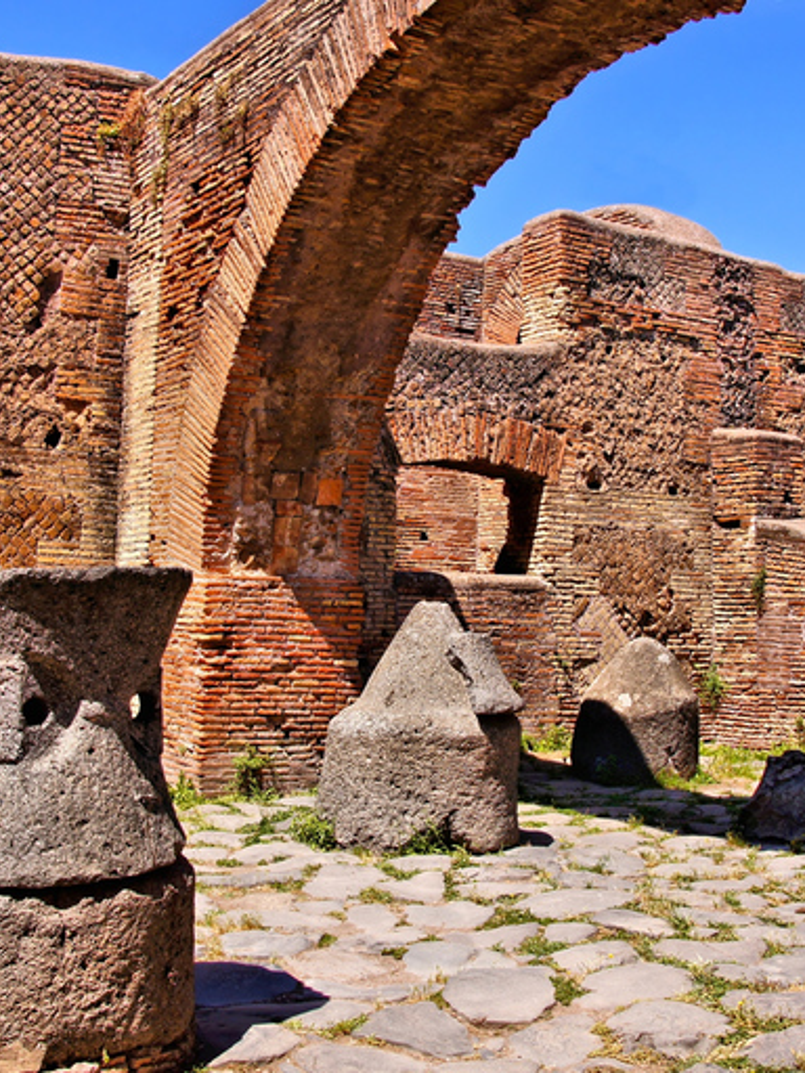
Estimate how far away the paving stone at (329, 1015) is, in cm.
407.8
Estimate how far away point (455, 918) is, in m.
5.281
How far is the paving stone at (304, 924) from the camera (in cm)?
519.9
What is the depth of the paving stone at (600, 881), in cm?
591.8
